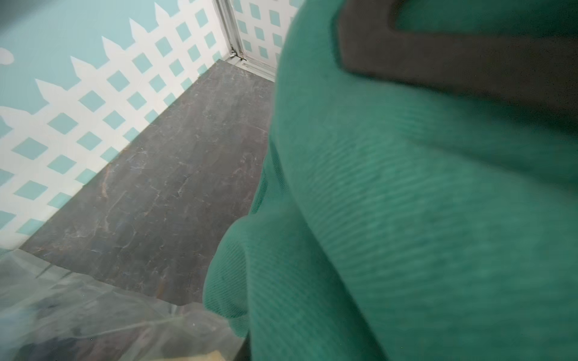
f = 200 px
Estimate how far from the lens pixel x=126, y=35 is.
39.1 cm
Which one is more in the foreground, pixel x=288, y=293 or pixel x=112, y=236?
pixel x=288, y=293
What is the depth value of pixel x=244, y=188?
39.0 cm
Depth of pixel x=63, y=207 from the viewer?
39.5 cm
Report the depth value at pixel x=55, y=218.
38.5 cm
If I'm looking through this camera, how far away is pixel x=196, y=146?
44.0 cm
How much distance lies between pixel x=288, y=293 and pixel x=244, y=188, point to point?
34.0 cm
